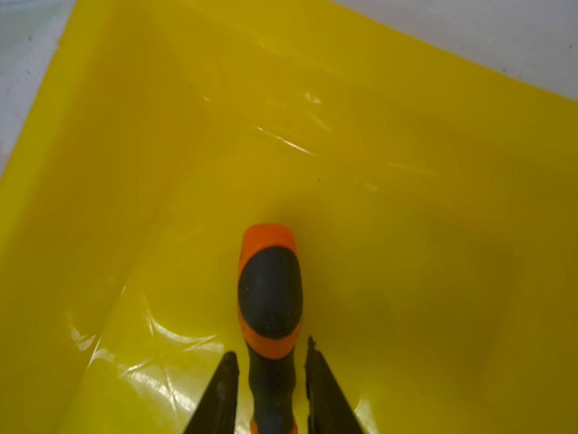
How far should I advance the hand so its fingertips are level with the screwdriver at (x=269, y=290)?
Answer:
0.8 centimeters
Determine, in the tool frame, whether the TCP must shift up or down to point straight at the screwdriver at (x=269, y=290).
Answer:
up
